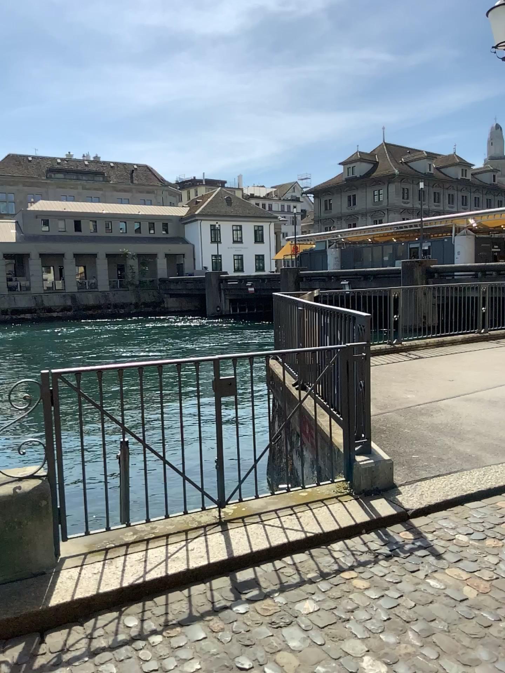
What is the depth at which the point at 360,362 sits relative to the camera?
4.03 meters

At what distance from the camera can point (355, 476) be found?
3891 mm

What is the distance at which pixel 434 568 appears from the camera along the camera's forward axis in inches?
111

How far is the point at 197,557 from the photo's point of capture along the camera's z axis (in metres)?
3.10

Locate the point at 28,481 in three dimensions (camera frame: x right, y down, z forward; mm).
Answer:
(-1173, 766, 2924)

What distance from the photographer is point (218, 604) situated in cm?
265

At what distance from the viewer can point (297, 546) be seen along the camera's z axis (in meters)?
3.17

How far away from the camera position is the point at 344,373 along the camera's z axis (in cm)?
399

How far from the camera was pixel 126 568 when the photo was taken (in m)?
3.01

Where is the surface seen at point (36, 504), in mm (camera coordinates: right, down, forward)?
(-1140, 896, 2945)

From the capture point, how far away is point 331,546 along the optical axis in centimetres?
315

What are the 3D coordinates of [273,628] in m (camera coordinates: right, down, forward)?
(0.09, 1.28, 2.44)

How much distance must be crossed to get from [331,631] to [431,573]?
68cm

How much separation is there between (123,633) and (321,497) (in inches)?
65.4
